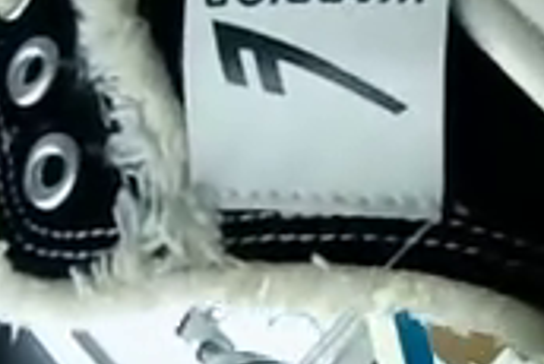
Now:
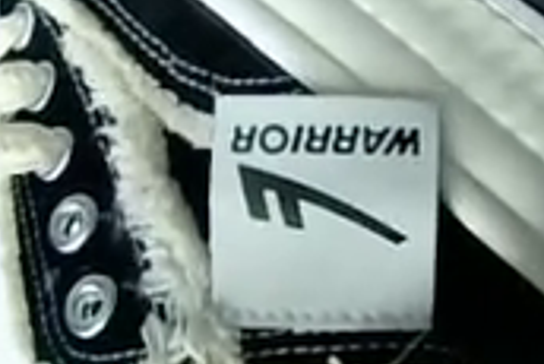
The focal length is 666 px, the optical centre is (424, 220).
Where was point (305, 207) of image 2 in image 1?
moved
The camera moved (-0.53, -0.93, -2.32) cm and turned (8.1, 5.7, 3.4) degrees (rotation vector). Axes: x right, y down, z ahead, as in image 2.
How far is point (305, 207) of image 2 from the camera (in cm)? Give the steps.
Match in image 1: it moved, so can't triangulate
Depth ≈ 9.6 cm
